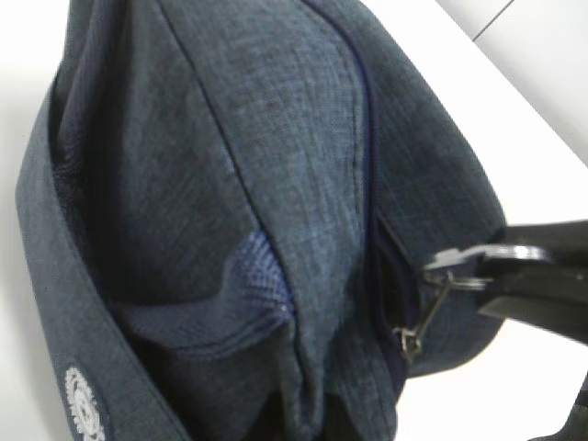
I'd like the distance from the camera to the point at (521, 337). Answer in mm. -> That's 378 millimeters.
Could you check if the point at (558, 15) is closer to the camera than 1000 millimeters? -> yes
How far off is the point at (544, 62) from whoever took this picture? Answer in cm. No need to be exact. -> Looks like 52 centimeters.
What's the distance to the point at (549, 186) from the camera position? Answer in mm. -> The depth is 465 millimeters.
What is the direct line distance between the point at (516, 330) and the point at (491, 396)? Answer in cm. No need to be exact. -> Approximately 6 centimeters.
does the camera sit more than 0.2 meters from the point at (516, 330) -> yes
